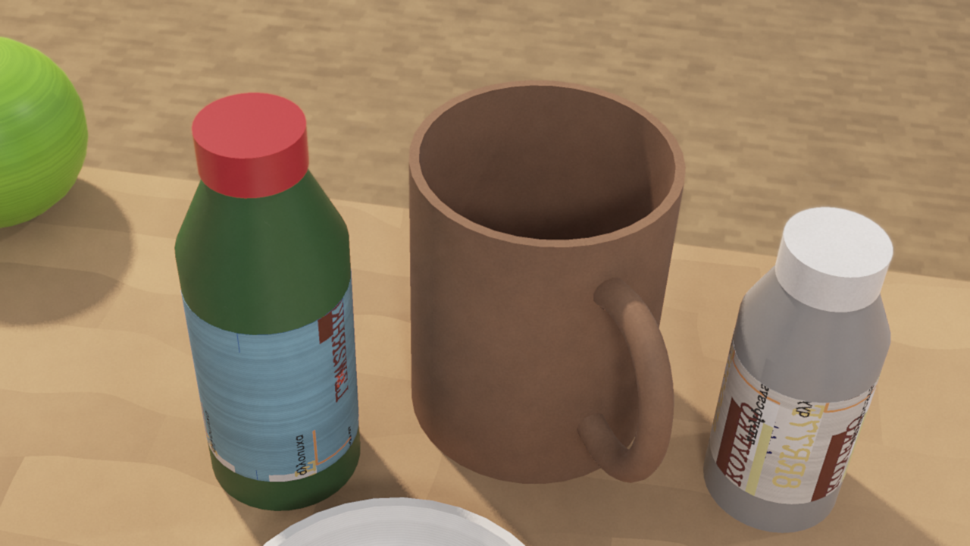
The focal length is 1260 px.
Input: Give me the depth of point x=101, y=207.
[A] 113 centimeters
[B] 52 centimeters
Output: [B]
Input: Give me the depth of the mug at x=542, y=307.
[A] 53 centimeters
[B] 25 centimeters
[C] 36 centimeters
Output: [C]
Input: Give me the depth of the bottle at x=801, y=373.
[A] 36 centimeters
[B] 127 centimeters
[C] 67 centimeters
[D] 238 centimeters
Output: [A]
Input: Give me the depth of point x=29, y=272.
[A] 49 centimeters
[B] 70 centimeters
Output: [A]
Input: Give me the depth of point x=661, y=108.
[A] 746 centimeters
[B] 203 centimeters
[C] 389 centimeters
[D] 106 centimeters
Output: [B]
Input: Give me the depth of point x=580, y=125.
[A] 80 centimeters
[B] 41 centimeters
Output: [B]
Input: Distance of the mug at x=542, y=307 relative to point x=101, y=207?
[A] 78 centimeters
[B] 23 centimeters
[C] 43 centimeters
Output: [B]
